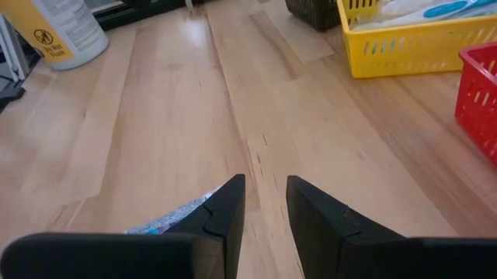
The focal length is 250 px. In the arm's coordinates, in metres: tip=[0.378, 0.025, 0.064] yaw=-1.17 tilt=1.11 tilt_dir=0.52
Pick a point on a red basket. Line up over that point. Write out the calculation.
Red basket: pixel (477, 98)
Where the gripper would land: (288, 247)
Error right in the image ~ 0.139 m
Error up in the image ~ 0.077 m
Image right, in the arm's axes = (cos(yaw), sin(yaw)) = (cos(-1.17), sin(-1.17)) = (0.390, -0.921)
Image up, in the arm's axes = (-sin(yaw), cos(yaw)) = (0.921, 0.390)
Move = error right * image right + error up * image up = 0.139 * (0.390, -0.921) + 0.077 * (0.921, 0.390) = (0.125, -0.098) m
Target = tip + move = (0.378, 0.025) + (0.125, -0.098) = (0.503, -0.073) m
Distance to move = sqrt(0.125**2 + (-0.098)**2) = 0.159 m
Lined up before the move (within 0.02 m)? 0.159 >= 0.02, so no
